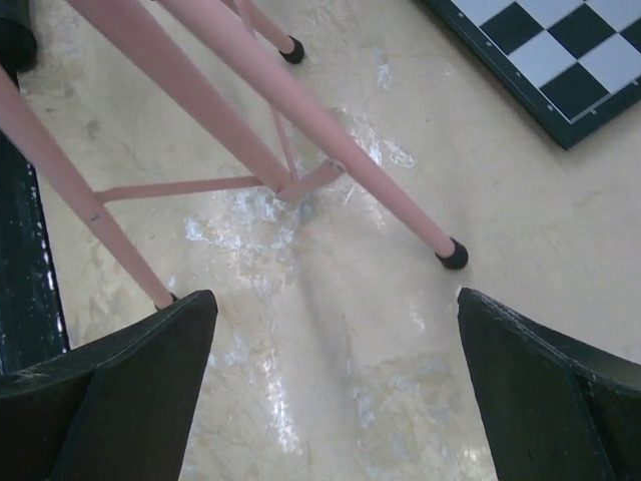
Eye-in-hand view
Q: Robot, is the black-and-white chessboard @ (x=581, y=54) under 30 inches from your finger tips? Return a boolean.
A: true
